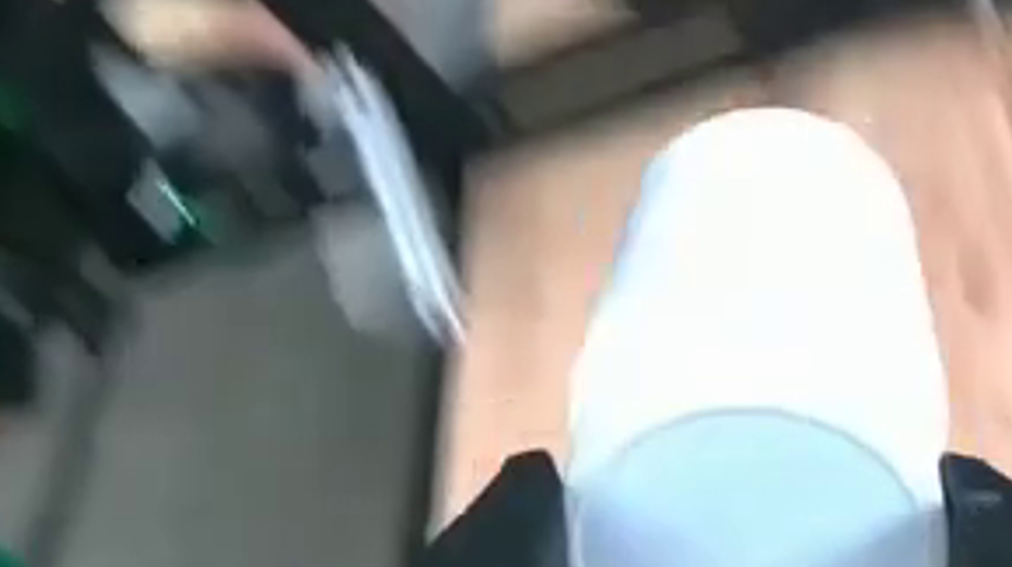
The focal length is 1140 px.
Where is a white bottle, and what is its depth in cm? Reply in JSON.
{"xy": [761, 421], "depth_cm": 9.6}
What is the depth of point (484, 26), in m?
0.745
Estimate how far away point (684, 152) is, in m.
0.149
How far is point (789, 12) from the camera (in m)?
0.598
